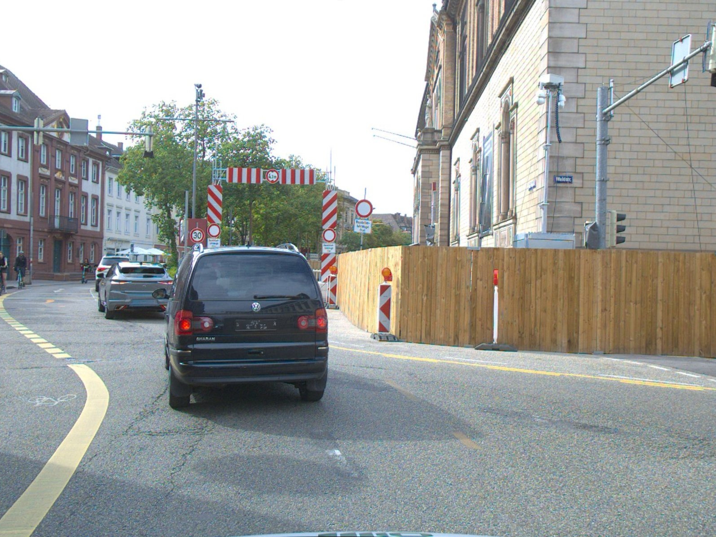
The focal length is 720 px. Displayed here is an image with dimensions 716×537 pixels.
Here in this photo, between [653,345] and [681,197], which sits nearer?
[653,345]

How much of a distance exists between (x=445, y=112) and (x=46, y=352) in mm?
39305

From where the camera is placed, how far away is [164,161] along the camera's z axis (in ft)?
145

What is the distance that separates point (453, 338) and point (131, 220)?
218ft

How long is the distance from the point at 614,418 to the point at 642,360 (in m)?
5.83

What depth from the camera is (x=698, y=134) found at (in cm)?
1993

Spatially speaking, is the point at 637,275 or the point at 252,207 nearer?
the point at 637,275

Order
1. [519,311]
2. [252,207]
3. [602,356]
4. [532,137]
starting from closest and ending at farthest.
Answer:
1. [602,356]
2. [519,311]
3. [532,137]
4. [252,207]

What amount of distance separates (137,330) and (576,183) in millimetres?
12076

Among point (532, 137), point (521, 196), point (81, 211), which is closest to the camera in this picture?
point (532, 137)

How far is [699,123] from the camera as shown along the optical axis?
19938 mm

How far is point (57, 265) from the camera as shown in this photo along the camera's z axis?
5869 cm

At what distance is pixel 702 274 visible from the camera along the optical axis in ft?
48.5

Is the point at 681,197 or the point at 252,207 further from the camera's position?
the point at 252,207

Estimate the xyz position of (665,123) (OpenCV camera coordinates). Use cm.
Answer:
(838, -377, 1994)

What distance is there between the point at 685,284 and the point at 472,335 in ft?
14.3

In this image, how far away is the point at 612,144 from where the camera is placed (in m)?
19.9

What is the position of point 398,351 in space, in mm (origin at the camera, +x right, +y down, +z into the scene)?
(762, 1485, 13529)

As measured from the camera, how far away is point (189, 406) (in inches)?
299

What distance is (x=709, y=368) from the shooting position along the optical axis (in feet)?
40.0

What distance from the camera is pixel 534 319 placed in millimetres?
14809

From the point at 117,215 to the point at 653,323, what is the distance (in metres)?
64.8

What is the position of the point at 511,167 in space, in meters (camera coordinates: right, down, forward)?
(5.27, -3.31, 25.01)
